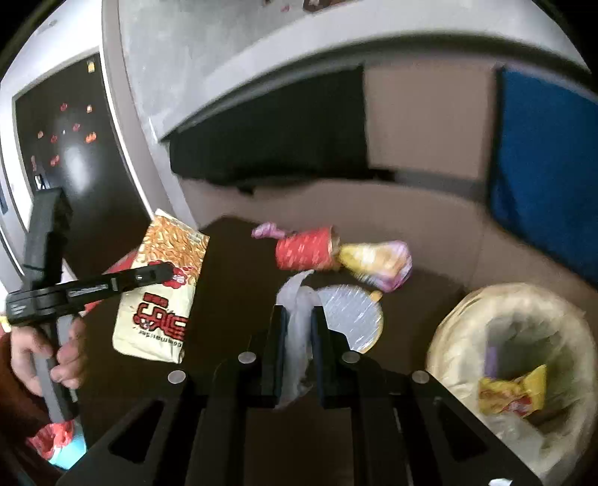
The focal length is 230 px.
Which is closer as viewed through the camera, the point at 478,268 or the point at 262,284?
the point at 478,268

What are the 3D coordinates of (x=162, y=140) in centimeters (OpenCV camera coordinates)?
(-50.1, -41.9, 66.7)

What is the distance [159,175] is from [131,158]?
141 millimetres

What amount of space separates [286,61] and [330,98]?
0.268 feet

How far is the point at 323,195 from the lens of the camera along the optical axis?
1.173 feet

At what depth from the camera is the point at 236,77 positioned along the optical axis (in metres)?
0.284

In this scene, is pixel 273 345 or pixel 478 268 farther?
pixel 478 268

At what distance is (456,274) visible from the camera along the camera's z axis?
0.855 feet

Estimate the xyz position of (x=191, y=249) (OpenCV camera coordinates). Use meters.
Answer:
(-0.114, -0.004, 0.227)

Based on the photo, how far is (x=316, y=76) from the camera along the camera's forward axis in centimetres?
23.1

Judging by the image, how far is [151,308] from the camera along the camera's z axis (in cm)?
18.2

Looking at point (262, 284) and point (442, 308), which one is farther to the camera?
point (262, 284)

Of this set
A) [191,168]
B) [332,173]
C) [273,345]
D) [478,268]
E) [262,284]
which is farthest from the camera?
[191,168]

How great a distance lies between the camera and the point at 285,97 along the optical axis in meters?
0.271

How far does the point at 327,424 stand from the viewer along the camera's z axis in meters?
0.165

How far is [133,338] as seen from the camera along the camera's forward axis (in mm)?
166

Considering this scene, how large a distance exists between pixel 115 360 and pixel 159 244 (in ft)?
0.804

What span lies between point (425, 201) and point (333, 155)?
0.132 m

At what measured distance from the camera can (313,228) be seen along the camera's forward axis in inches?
16.54

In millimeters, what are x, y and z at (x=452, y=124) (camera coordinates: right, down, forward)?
(158, -133, 169)

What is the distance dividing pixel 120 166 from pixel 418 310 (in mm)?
2364

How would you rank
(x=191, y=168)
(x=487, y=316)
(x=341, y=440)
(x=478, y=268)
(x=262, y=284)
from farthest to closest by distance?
(x=191, y=168)
(x=262, y=284)
(x=478, y=268)
(x=487, y=316)
(x=341, y=440)

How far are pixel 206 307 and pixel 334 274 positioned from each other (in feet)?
0.656
